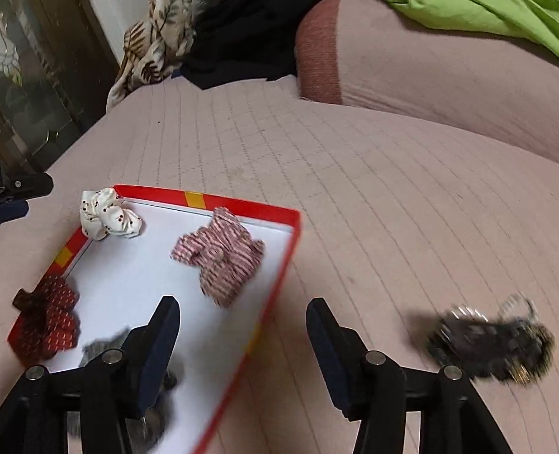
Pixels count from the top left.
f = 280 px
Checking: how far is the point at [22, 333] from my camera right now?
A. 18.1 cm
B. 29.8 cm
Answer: A. 18.1 cm
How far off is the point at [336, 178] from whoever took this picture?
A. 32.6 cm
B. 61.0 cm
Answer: A. 32.6 cm
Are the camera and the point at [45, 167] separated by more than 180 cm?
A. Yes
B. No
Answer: B. No
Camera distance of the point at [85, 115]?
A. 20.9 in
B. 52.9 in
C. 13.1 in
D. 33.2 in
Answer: D. 33.2 in
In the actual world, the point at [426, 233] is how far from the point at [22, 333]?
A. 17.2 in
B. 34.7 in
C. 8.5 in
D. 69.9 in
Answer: A. 17.2 in
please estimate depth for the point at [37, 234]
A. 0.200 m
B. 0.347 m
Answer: B. 0.347 m
